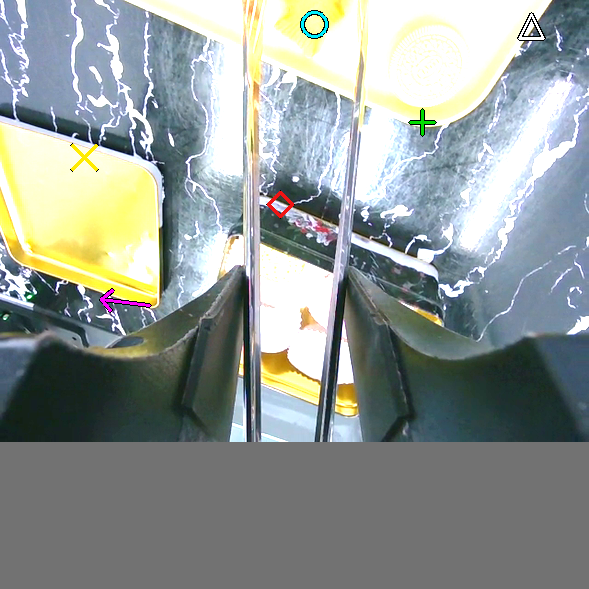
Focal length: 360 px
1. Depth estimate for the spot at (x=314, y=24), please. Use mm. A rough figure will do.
207 millimetres
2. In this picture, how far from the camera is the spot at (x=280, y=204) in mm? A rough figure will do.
288 millimetres
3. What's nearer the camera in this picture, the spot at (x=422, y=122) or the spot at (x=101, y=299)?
the spot at (x=422, y=122)
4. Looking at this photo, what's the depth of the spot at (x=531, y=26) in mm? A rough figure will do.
182 millimetres
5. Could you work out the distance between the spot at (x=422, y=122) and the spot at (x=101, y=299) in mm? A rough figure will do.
400 millimetres
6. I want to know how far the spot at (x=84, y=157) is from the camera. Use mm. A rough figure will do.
305 millimetres
